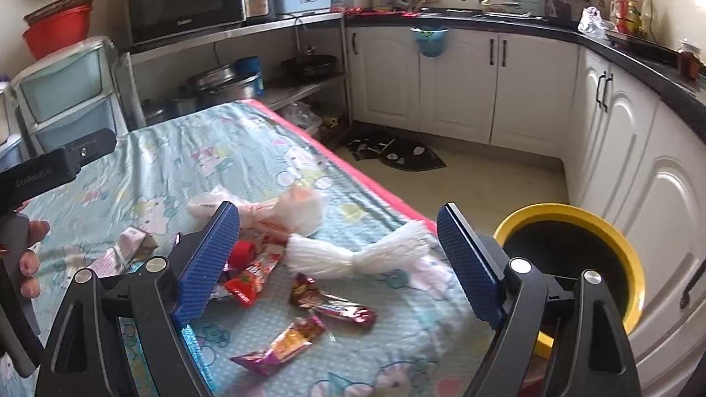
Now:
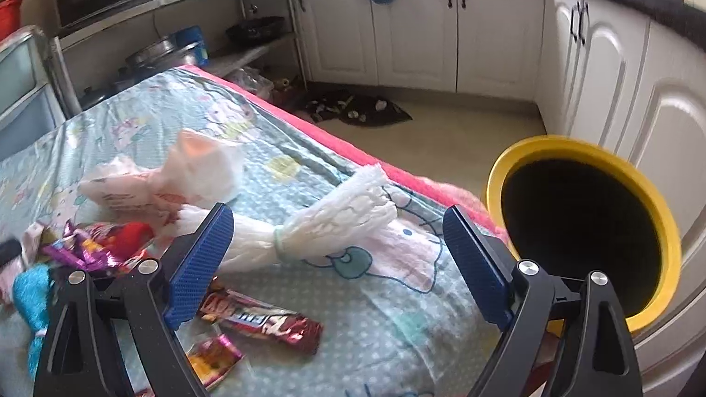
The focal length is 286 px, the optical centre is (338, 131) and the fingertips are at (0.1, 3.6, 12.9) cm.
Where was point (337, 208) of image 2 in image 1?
[394, 245]
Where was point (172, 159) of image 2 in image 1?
[283, 202]
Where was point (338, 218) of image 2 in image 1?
[395, 251]
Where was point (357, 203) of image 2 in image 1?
[407, 243]
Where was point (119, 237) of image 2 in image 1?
[233, 251]
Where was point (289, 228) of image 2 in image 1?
[363, 254]
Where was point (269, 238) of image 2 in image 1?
[349, 260]
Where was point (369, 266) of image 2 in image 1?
[408, 282]
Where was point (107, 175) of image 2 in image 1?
[214, 202]
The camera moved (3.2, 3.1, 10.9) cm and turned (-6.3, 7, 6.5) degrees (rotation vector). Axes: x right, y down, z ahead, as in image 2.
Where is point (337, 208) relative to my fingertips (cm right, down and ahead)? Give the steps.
Same point in image 1: (394, 245)
Lens distortion: too large to triangulate
Estimated depth ≈ 15.4 cm
Right of the camera = (x - centre x) × depth / focal length = (337 - 338) × 15.4 / 286 = -0.1 cm
Down from the camera = (y - centre y) × depth / focal length = (208 - 131) × 15.4 / 286 = 4.1 cm
From the fingertips = (right, down, depth) - fingertips = (-0.1, 4.1, 15.4) - (0.1, 3.6, 12.9) = (-0.2, 0.5, 2.5) cm
Between the fingers? no
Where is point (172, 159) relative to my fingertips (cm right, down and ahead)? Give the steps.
Same point in image 1: (283, 202)
Lens distortion: too large to triangulate
Estimated depth ≈ 18.4 cm
Right of the camera ≈ -12.2 cm
Down from the camera ≈ 2.1 cm
From the fingertips = (right, down, depth) - fingertips = (-12.2, 2.1, 18.4) - (0.1, 3.6, 12.9) = (-12.3, -1.5, 5.5) cm
Between the fingers? no
